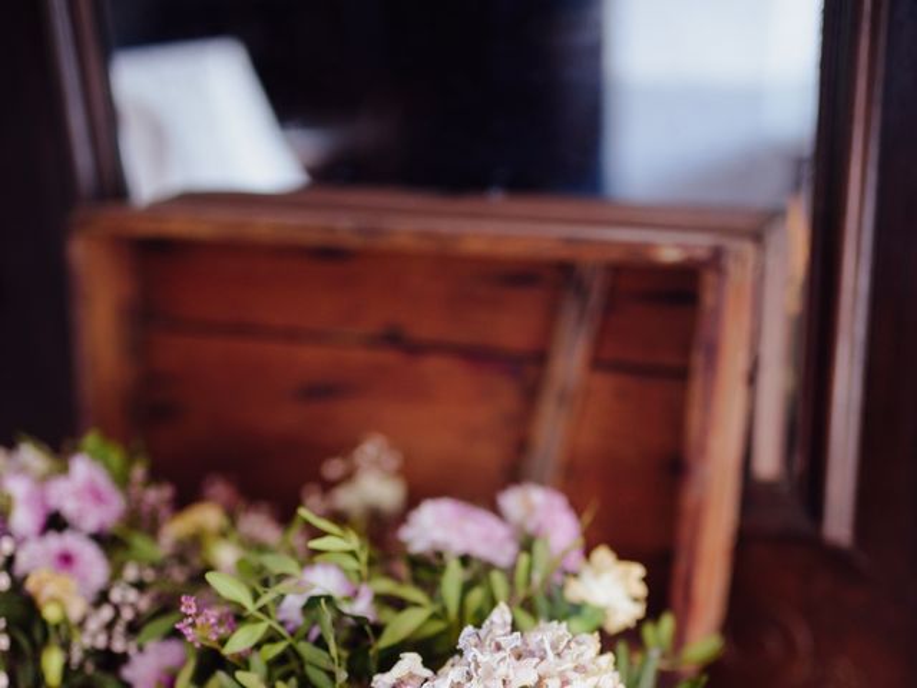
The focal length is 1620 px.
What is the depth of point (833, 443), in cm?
99.4
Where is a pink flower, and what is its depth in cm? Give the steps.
Pixel: (459, 532)
Endpoints: (404, 522), (517, 543)
Size in pixels = √((517 − 404)² + (543 − 522)²) = 115 px
Actual size ≈ 5.9 cm
Distance from the camera = focal length × actual size ÷ size in pixels = 1620 × 5.9 ÷ 115 = 83.1 cm
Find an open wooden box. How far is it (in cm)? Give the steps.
Pixel: (437, 354)
Endpoints: (76, 297), (747, 400)
Size in pixels = √((747 − 76)² + (400 − 297)²) = 679 px
Actual size ≈ 45.0 cm
Distance from the camera = focal length × actual size ÷ size in pixels = 1620 × 45.0 ÷ 679 = 107.4 cm
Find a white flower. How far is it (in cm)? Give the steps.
Pixel: (611, 589)
Endpoints: (583, 565), (642, 617)
Size in pixels = √((642 − 583)² + (617 − 565)²) = 79 px
Actual size ≈ 3.9 cm
Distance from the camera = focal length × actual size ÷ size in pixels = 1620 × 3.9 ÷ 79 = 80.0 cm
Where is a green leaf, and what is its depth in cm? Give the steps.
Pixel: (452, 588)
Endpoints: (450, 618), (453, 558)
Size in pixels = √((453 − 450)² + (618 − 558)²) = 60 px
Actual size ≈ 3.0 cm
Distance from the camera = focal length × actual size ÷ size in pixels = 1620 × 3.0 ÷ 60 = 81.0 cm
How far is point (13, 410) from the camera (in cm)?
139.4
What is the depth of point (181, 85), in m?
1.437
